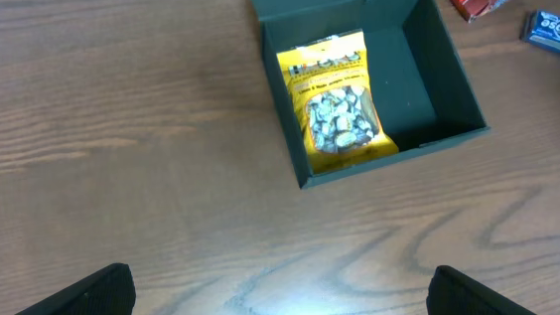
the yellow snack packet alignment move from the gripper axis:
55 mm right, then 10 mm up.
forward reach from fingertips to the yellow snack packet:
341 mm.
